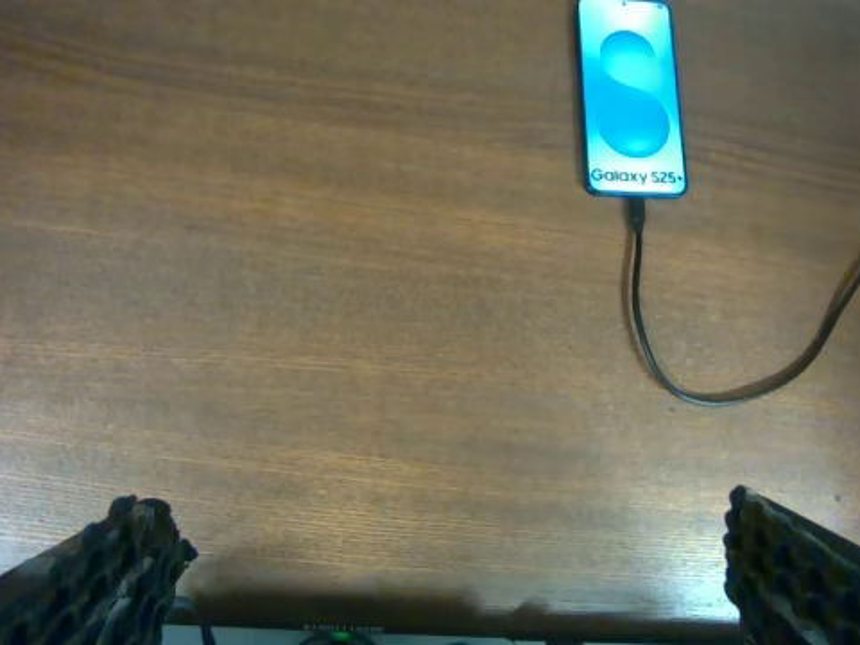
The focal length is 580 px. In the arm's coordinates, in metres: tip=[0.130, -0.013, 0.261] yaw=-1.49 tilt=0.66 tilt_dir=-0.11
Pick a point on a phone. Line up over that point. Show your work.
Phone: pixel (629, 79)
Spot straight below the gripper: (390, 461)
Offset right in the image ≈ 0.167 m
Offset up in the image ≈ 0.275 m
Image right, in the arm's axes = (cos(yaw), sin(yaw)) = (cos(-1.49), sin(-1.49)) = (0.081, -0.997)
Image up, in the arm's axes = (-sin(yaw), cos(yaw)) = (0.997, 0.081)
Move = offset right × image right + offset up × image up = 0.167 × (0.081, -0.997) + 0.275 × (0.997, 0.081) = (0.288, -0.144) m
New position = tip + move = (0.130, -0.013) + (0.288, -0.144) = (0.418, -0.157) m
Length of the move = √(0.288² + (-0.144)²) = 0.322 m
Lined up already (within 0.02 m)? 0.322 ≥ 0.02, so no
